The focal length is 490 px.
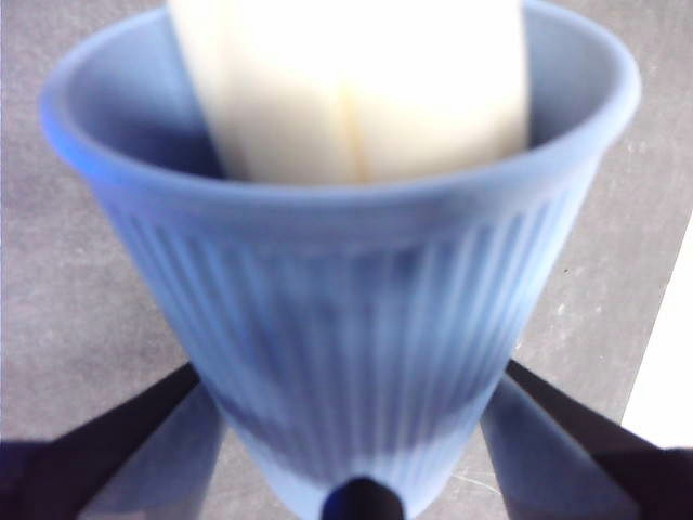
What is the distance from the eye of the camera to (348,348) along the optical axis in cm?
6.5

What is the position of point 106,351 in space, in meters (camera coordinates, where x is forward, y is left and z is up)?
(0.193, 0.098, -0.037)

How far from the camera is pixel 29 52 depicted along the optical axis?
5.77 inches

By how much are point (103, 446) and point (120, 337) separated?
130 millimetres

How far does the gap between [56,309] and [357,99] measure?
0.141 metres

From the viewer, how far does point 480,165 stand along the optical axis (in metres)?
0.097

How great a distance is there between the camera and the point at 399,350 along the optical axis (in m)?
0.066

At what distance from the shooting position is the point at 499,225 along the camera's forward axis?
0.188ft

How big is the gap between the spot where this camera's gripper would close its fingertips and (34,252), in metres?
0.116

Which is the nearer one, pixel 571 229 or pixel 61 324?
pixel 61 324

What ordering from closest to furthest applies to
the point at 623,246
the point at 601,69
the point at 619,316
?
the point at 601,69 < the point at 623,246 < the point at 619,316

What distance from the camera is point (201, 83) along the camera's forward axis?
0.097 metres

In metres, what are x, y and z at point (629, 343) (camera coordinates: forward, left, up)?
(0.634, -0.354, -0.110)

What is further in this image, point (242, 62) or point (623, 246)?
point (623, 246)

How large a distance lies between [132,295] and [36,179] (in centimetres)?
5.4

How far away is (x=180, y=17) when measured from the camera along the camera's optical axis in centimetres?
9.1

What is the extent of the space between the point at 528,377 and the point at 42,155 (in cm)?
15.9

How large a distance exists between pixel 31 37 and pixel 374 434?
15.3 centimetres

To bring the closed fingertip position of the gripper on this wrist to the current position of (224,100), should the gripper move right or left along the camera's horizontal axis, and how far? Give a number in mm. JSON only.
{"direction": "left", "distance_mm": 26}

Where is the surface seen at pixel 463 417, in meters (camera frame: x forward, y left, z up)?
(0.090, -0.020, -0.029)

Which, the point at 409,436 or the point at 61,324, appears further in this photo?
the point at 61,324

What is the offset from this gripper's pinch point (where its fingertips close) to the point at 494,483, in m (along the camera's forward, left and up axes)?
(0.360, -0.140, -0.201)

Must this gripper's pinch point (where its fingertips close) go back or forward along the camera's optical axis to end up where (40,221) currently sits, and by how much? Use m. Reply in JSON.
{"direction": "forward", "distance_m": 0.030}

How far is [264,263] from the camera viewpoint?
55 mm

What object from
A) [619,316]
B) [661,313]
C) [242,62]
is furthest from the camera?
[661,313]

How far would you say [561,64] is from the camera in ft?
0.269

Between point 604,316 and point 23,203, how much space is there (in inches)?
21.47
